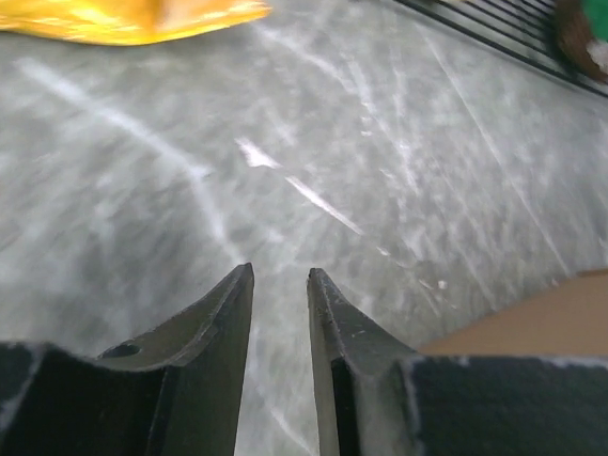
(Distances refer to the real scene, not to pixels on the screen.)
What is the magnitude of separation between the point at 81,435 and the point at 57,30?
214mm

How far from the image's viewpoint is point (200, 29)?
0.21 metres

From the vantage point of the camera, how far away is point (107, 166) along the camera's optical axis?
0.672 feet

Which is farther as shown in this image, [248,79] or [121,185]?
[248,79]

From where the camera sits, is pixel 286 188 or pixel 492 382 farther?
pixel 286 188

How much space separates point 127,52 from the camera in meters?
0.22

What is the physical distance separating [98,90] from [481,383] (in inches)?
9.05

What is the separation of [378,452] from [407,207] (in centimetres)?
27.1

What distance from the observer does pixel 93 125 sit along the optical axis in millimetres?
206

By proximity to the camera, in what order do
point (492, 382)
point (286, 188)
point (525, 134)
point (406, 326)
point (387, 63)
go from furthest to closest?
point (525, 134), point (387, 63), point (406, 326), point (286, 188), point (492, 382)

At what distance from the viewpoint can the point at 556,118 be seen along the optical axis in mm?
442

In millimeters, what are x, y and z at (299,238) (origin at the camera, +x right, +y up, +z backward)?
(-3, -6, -252)

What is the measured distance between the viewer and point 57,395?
35 millimetres

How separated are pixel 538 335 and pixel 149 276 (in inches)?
9.02

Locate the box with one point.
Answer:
(555, 316)

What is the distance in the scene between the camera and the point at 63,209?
19.1 centimetres

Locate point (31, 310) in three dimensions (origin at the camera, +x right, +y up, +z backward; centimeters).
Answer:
(-11.7, -3.5, -17.6)

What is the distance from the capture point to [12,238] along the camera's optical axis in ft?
0.58
